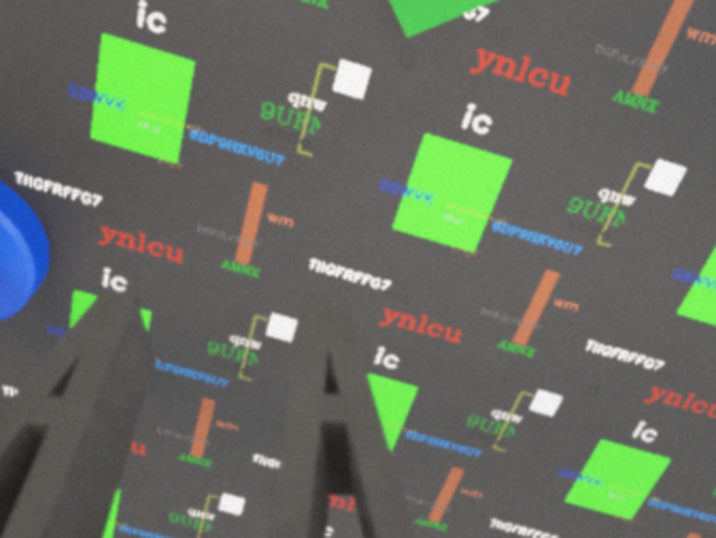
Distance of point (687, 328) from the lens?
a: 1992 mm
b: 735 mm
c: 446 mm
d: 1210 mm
c
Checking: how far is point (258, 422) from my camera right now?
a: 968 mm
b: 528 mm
b
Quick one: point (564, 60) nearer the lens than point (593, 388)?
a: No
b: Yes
b
